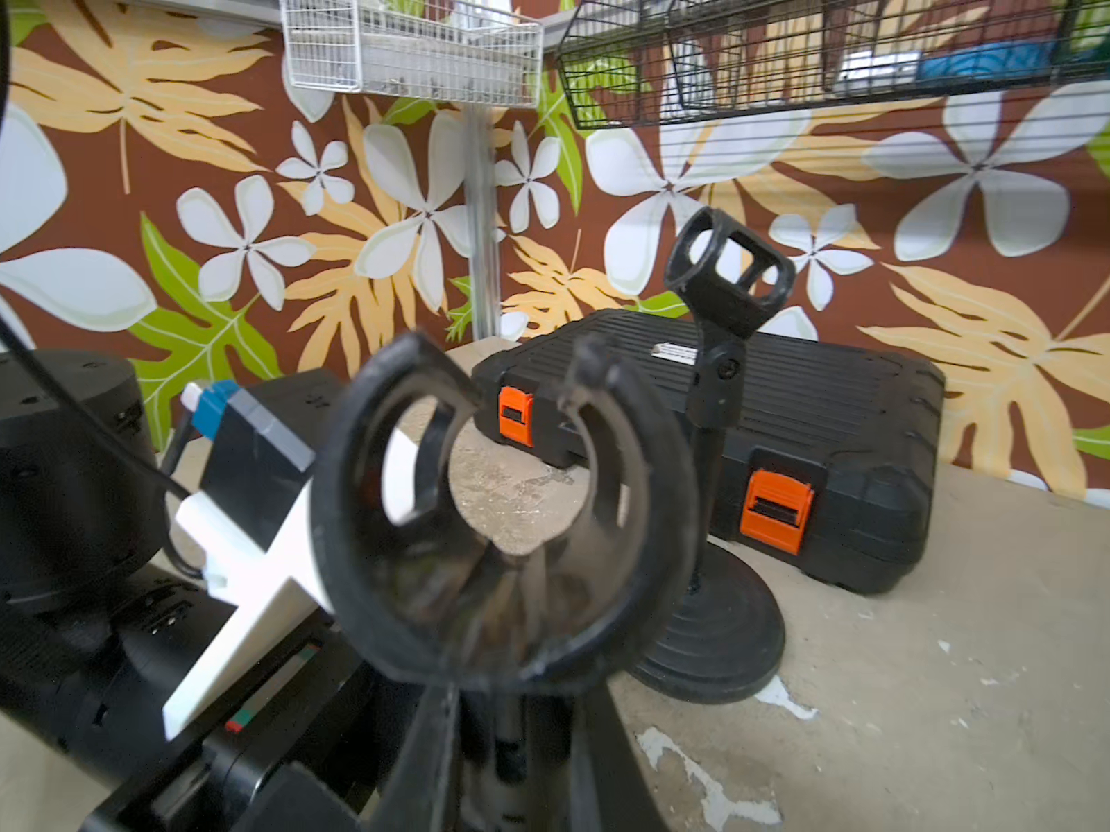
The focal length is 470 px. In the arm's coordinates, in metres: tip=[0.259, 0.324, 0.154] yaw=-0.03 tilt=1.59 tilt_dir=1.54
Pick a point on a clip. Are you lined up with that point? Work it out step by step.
Clip: at (491, 653)
Where the gripper would land if lowered vertically: (506, 682)
Error right in the picture: about 0.000 m
Error up in the picture: about -0.022 m (measured parallel to the ground, though from here the point appears above the landing spot)
Picture right, in the arm's axes = (cos(yaw), sin(yaw)) = (cos(-0.03), sin(-0.03)) = (1.000, -0.030)
Picture up, in the arm's axes = (-sin(yaw), cos(yaw)) = (0.030, 1.000)
Move = error right * picture right + error up * picture up = 0.000 * (1.000, -0.030) + (-0.022) * (0.030, 1.000) = (-0.001, -0.022) m
Goal = tip + move = (0.259, 0.324) + (-0.001, -0.022) = (0.258, 0.302) m
Length of the move = sqrt((-0.001)^2 + (-0.022)^2) = 0.022 m
Lined up (within 0.02 m)? 0.022 >= 0.02, so no
